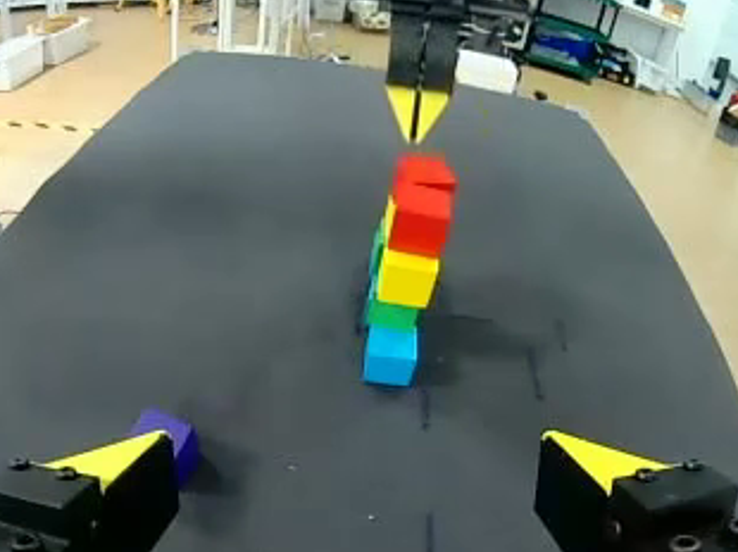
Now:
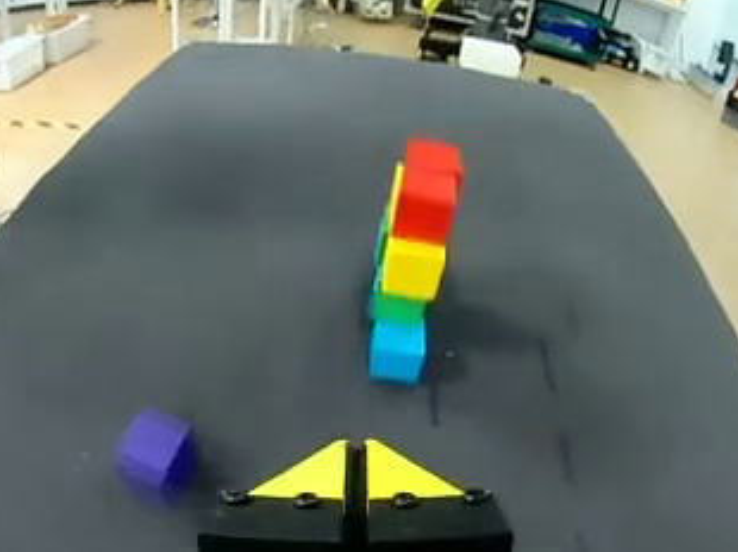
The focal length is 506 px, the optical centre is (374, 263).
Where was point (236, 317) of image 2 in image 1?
[235, 322]
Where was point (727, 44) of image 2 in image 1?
[723, 60]
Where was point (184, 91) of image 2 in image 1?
[185, 99]
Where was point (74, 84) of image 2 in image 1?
[74, 86]
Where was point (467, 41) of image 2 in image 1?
[464, 54]
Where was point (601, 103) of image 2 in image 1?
[595, 118]
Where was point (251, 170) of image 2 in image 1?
[250, 179]
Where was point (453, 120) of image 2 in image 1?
[448, 134]
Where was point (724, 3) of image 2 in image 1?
[721, 19]
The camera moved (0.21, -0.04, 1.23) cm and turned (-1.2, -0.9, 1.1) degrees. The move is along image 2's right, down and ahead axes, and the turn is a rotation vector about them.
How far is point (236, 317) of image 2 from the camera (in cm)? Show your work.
Same point in image 1: (235, 322)
Lens distortion: small
With the camera's turn undone = (235, 322) rotated by (1.2, 0.9, -1.1) degrees = (245, 314)
Disparity in x = 245 − 236 = 9 px, too small to triangulate
Estimated depth ≈ 33.1 cm
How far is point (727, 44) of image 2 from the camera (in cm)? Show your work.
Same point in image 1: (723, 60)
Lens distortion: too large to triangulate
Estimated depth ≈ 373.3 cm
